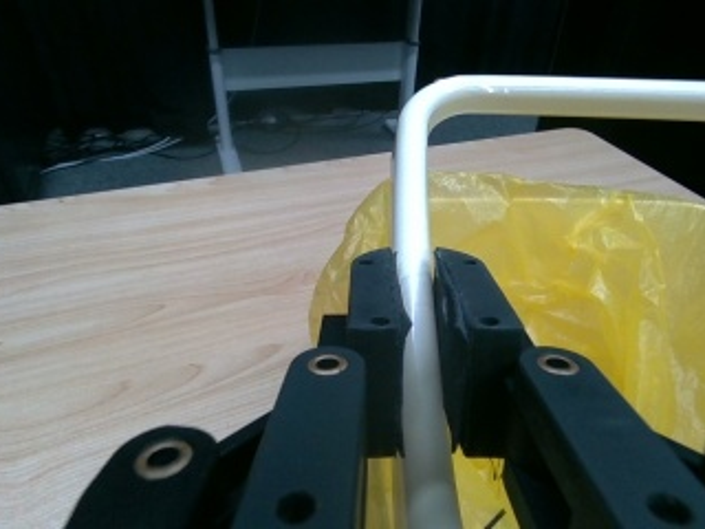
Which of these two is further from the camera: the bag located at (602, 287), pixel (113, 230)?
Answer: pixel (113, 230)
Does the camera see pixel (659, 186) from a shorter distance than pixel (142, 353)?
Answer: nope
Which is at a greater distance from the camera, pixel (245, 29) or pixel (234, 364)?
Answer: pixel (245, 29)
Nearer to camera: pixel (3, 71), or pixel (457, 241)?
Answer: pixel (457, 241)
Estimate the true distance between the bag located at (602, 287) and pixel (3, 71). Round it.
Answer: 173 cm
